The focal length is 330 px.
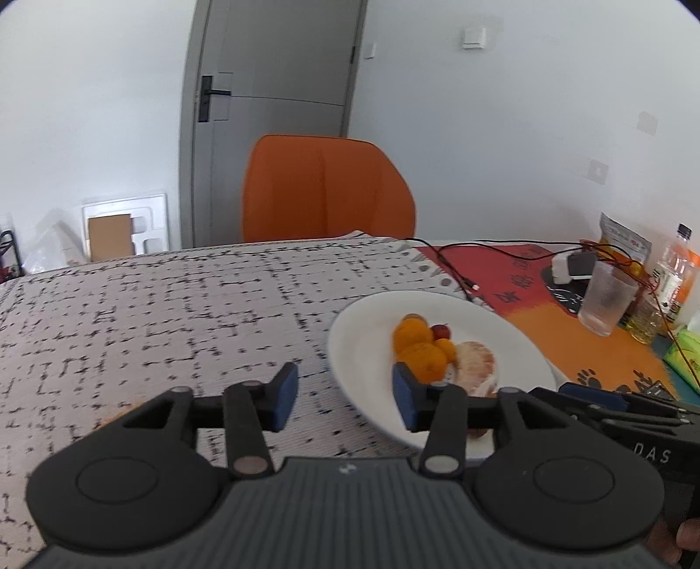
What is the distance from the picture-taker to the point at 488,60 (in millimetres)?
795

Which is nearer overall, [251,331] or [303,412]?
[303,412]

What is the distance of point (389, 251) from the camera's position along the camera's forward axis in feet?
1.708

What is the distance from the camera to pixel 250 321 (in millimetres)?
314

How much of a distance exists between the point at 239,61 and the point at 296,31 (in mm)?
333

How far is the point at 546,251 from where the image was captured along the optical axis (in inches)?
28.79

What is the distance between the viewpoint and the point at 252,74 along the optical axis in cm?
126.9

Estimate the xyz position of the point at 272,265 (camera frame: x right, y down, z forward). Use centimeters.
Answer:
(-10.0, -3.6, 42.9)

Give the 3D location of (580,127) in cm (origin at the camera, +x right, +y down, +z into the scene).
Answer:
(60.8, -42.9, 60.1)

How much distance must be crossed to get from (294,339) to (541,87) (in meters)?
0.943

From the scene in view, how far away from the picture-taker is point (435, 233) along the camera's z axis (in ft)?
3.914

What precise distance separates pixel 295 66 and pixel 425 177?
0.900 meters

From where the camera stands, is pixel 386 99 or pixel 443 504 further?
pixel 386 99

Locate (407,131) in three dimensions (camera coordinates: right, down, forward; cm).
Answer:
(25.2, -67.0, 122.7)

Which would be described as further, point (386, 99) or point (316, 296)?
point (386, 99)

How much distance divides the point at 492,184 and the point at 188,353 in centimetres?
96.9

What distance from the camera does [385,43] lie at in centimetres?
122.1

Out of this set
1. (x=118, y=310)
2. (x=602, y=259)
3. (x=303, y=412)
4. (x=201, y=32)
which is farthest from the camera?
(x=201, y=32)

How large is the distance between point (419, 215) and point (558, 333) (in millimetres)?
932

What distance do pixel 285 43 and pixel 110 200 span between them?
1.157m

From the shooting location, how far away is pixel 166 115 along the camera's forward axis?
118.7cm

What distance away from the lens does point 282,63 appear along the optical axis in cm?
130.1

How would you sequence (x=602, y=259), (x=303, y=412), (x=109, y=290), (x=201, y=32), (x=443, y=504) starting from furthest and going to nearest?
1. (x=201, y=32)
2. (x=602, y=259)
3. (x=109, y=290)
4. (x=303, y=412)
5. (x=443, y=504)
